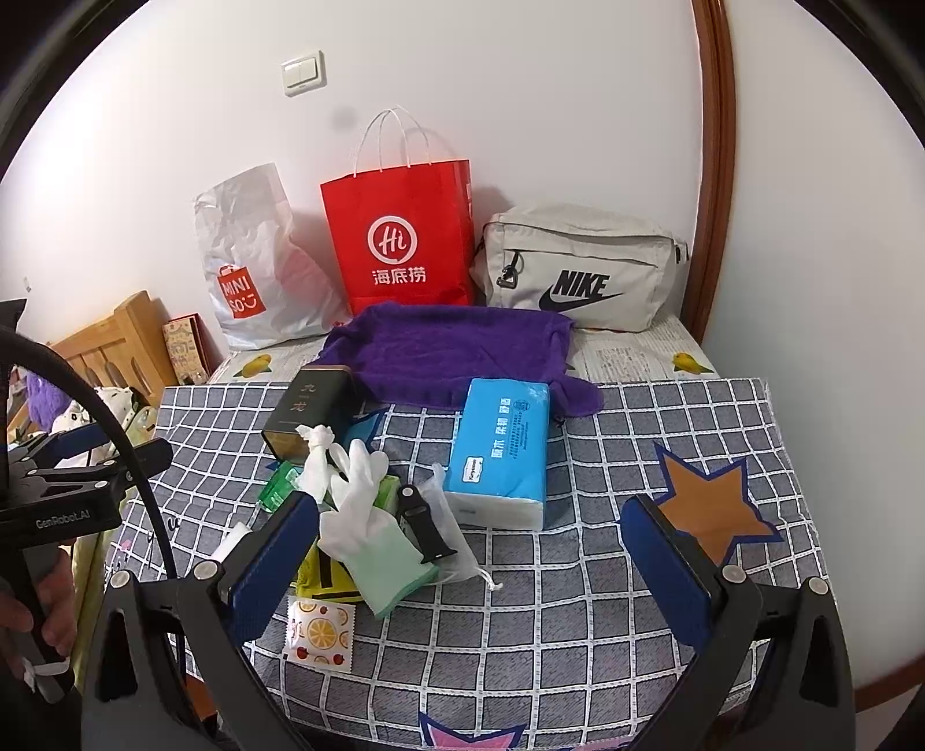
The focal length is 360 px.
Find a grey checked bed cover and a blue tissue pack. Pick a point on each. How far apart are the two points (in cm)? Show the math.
Grey checked bed cover: at (560, 658), depth ≈ 20.9 cm
Blue tissue pack: at (496, 475), depth ≈ 29.8 cm
Gap in the image plane ≈ 13.9 cm
Depth gap = 29.8 − 20.9 = 8.9 cm
Total distance = √(gap in the image plane² + depth gap²) = √(13.9² + 8.9²) = 16.5 cm
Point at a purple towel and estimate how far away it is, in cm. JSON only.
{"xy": [419, 356], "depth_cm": 53.3}
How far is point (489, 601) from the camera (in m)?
0.264
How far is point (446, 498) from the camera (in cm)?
28.4
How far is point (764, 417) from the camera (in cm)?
37.0
